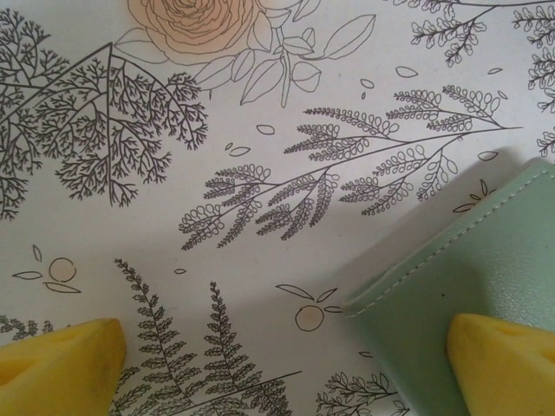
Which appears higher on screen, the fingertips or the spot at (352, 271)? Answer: The spot at (352, 271) is higher in the photo.
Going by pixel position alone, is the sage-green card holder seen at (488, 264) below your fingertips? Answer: No.
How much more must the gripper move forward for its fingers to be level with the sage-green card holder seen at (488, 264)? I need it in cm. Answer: It's 0.7 centimetres.
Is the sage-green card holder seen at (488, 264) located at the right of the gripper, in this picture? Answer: Yes.
